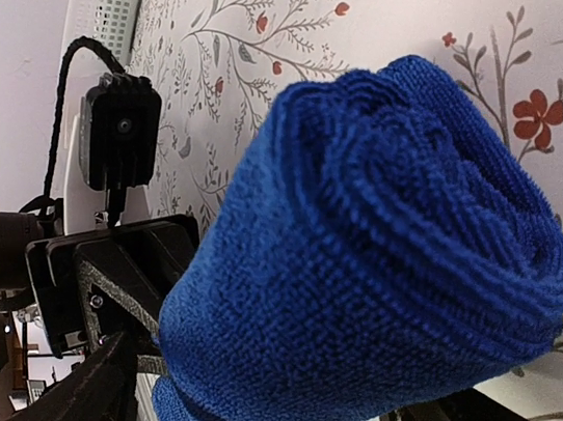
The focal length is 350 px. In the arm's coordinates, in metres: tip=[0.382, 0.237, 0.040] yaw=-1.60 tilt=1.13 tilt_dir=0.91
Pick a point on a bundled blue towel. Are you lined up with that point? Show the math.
Bundled blue towel: pixel (382, 264)
Going straight down, the gripper lands at: (345, 326)
Gap right in the picture ≈ 0.056 m
Gap up in the picture ≈ 0.033 m
Picture right, in the arm's axes = (cos(yaw), sin(yaw)) = (cos(-1.60), sin(-1.60)) = (-0.029, -1.000)
Picture up, in the arm's axes = (-sin(yaw), cos(yaw)) = (1.000, -0.029)
Move = gap right · picture right + gap up · picture up = 0.056 · (-0.029, -1.000) + 0.033 · (1.000, -0.029) = (0.031, -0.057) m
New position = tip + move = (0.382, 0.237) + (0.031, -0.057) = (0.413, 0.180) m
Distance to move = √(0.031² + (-0.057)²) = 0.065 m
Lined up (within 0.02 m)? 0.065 ≥ 0.02, so no
